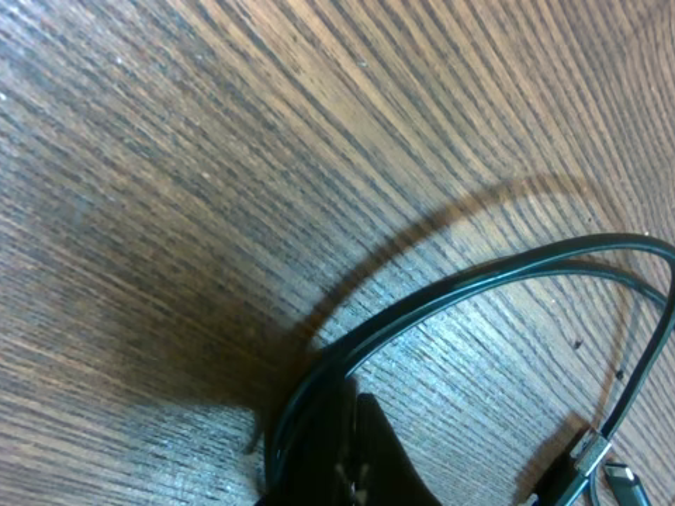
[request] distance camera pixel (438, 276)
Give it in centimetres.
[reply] 9.4 centimetres.
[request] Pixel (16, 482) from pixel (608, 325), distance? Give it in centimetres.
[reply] 13.9 centimetres.
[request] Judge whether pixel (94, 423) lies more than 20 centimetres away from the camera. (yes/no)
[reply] No.
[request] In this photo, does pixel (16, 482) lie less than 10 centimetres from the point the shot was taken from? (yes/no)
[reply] Yes.
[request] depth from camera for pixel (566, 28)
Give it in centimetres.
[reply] 8.4 centimetres.
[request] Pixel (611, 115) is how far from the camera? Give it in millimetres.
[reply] 97 millimetres.
